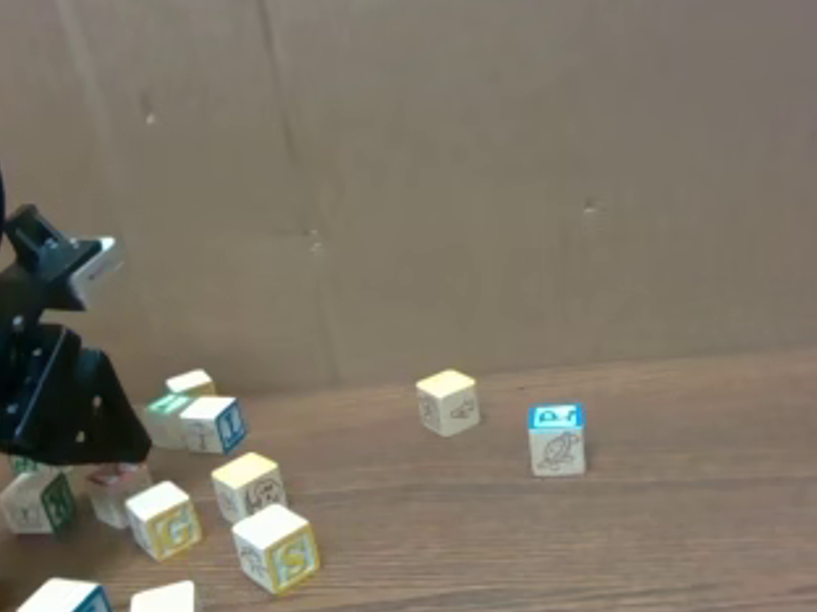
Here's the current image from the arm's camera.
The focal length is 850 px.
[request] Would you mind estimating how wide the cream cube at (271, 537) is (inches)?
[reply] Roughly 1.6 in
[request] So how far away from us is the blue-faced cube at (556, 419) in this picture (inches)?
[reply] Roughly 18.9 in
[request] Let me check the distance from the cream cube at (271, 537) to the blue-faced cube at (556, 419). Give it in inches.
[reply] Roughly 6.9 in
